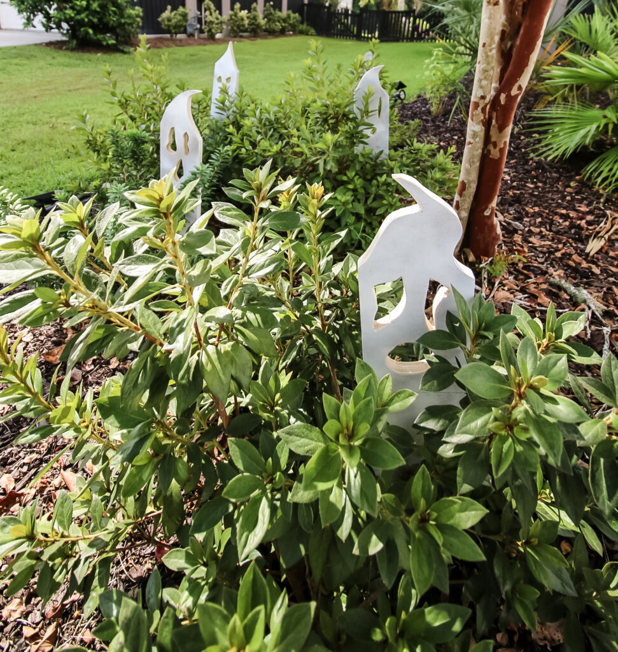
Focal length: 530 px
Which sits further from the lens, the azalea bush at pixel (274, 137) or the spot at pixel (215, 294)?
The azalea bush at pixel (274, 137)
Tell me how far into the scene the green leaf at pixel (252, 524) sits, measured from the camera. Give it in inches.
About 18.9 inches
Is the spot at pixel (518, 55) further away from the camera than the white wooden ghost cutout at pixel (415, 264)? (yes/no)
Yes
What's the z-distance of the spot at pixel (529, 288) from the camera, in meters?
About 1.236 meters
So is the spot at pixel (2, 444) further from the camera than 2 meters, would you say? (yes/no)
No
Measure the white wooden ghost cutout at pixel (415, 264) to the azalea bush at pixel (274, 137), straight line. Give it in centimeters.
About 92.9 centimeters
